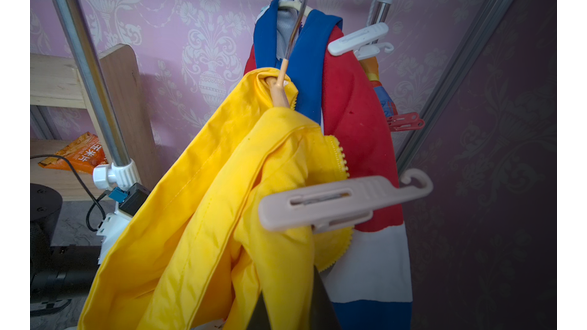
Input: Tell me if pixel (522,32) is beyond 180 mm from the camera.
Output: Yes.
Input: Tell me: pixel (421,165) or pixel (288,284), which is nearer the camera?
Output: pixel (288,284)
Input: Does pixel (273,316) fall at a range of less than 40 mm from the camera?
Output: No.
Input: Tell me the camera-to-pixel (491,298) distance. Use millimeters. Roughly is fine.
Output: 356
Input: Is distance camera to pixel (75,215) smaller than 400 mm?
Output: No.
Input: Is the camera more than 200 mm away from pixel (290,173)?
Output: No.
